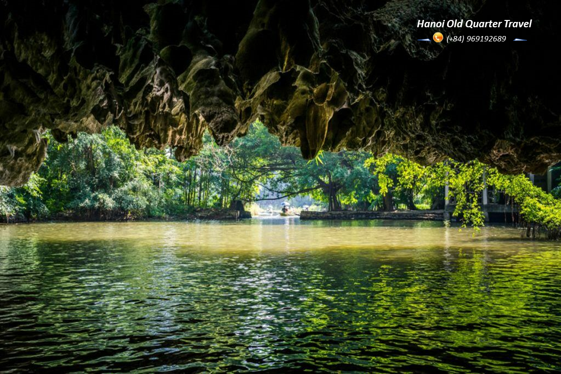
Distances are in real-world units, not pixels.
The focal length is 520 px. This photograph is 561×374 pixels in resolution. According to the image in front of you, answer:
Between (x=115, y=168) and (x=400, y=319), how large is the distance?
1569 inches

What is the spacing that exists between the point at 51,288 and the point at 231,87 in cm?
707

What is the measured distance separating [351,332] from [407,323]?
44.3 inches

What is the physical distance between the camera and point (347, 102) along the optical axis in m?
10.5

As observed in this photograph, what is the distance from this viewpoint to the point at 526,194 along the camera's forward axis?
77.6 ft

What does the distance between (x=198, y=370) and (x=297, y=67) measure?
473 centimetres

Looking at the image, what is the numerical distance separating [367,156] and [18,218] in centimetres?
3204

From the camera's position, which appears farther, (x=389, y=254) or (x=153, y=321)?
(x=389, y=254)

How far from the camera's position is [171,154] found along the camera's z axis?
56.8 metres

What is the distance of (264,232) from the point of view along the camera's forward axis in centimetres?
3209

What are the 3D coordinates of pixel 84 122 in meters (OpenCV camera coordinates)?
(-4.70, -1.55, 12.49)

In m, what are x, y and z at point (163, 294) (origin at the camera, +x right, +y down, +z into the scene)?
(-2.50, 2.30, 11.12)

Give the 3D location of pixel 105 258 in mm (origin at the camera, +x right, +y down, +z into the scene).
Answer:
(-5893, 2424, 17578)

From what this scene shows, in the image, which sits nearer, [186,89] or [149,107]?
[186,89]

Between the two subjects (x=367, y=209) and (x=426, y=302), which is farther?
(x=367, y=209)

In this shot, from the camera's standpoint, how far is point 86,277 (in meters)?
13.6

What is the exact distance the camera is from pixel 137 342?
7594 mm

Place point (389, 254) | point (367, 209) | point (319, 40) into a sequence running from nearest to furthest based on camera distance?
point (319, 40) → point (389, 254) → point (367, 209)

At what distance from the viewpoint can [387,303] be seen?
1017 centimetres

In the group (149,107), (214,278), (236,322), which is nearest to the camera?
(236,322)

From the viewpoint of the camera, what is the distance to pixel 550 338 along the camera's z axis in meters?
7.77

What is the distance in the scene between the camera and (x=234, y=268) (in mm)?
15109

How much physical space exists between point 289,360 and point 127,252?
45.9 feet
